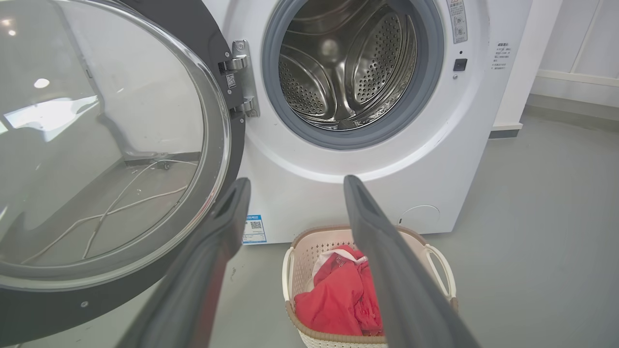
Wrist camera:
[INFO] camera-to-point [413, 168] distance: 547mm.
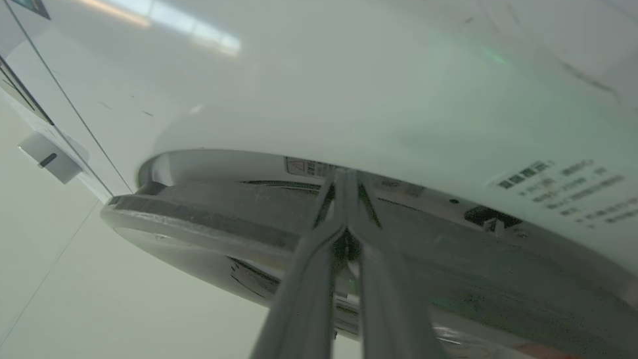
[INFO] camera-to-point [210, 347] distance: 505mm.
